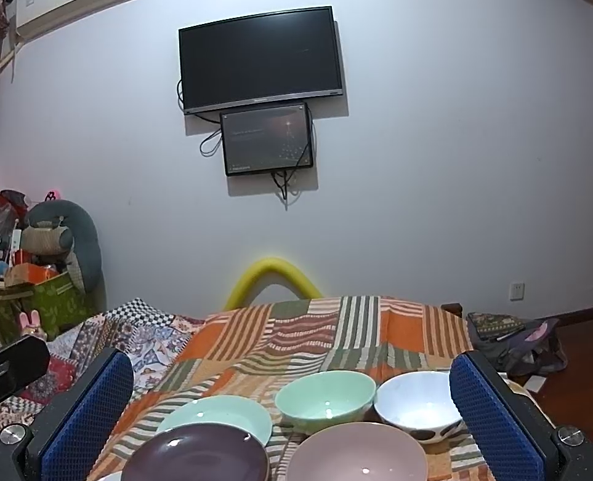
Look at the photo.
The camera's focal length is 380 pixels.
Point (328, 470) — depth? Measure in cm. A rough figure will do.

About 40 centimetres from the camera.

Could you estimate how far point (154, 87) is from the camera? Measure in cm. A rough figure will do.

Its depth is about 170 centimetres.

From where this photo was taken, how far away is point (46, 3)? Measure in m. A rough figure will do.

I'd say 1.51 metres.

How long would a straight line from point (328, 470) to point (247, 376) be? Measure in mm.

About 366 millimetres, straight-line.

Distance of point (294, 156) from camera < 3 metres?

yes

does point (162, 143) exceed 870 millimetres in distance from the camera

yes

